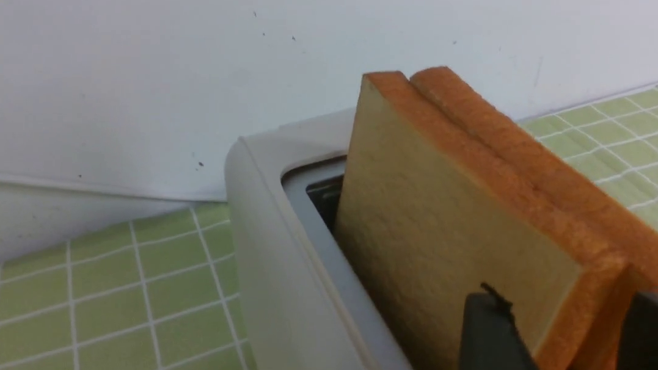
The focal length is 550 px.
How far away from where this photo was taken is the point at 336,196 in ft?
0.773

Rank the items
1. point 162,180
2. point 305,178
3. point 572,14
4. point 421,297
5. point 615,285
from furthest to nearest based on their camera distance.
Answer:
point 572,14, point 162,180, point 305,178, point 421,297, point 615,285

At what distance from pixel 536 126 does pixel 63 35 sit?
0.431m

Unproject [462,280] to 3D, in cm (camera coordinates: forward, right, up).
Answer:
(15.8, 3.9, -2.8)

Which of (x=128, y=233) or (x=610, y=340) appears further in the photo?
(x=128, y=233)

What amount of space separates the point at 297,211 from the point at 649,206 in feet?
1.221

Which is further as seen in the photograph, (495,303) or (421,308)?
(421,308)

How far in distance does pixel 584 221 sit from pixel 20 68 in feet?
1.184

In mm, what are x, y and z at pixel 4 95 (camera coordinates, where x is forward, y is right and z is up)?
(374, -213, 59)

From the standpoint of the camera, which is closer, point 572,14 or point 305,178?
point 305,178

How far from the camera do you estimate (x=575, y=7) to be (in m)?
0.516

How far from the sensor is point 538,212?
0.137 meters

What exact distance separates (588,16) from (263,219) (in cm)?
45.4

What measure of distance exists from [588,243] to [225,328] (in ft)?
0.929

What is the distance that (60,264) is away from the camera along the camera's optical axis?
1.374ft

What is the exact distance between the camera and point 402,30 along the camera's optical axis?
46.3cm

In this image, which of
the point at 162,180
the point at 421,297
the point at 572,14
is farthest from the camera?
the point at 572,14

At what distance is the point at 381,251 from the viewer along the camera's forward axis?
19.6 centimetres

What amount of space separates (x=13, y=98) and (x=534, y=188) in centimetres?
35.6

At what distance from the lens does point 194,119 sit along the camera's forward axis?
17.27 inches

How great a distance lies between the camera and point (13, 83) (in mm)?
372

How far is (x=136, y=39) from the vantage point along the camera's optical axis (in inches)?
15.20

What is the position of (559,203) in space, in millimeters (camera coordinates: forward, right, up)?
(140, 59, -5)
